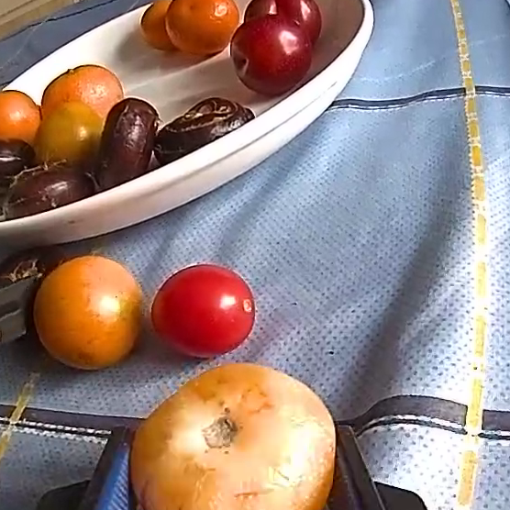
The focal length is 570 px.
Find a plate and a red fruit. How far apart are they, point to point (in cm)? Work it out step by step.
Plate: pixel (171, 82), depth ≈ 32.4 cm
Red fruit: pixel (202, 314), depth ≈ 16.5 cm
Gap in the image plane ≈ 13.9 cm
Depth gap = 32.4 − 16.5 = 15.9 cm
Straight-line distance = √(gap in the image plane² + depth gap²) = √(13.9² + 15.9²) = 21.1 cm
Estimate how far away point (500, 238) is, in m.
0.17
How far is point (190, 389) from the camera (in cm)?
11.9
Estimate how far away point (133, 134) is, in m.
0.22
